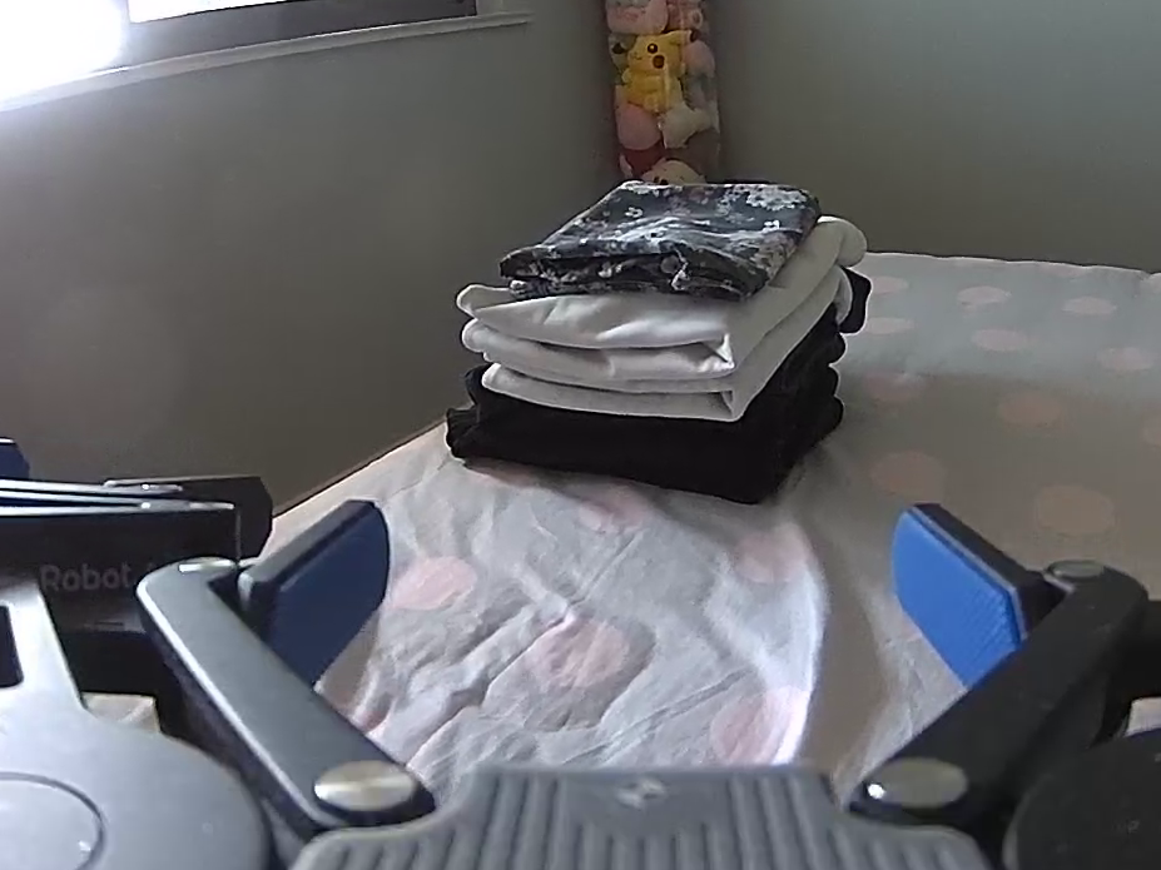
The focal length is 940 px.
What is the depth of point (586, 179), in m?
2.243
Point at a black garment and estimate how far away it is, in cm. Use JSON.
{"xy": [650, 237], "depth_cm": 77.6}
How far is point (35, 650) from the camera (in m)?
0.067
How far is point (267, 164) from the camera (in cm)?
152.9
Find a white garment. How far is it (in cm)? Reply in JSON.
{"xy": [720, 333], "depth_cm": 67.0}
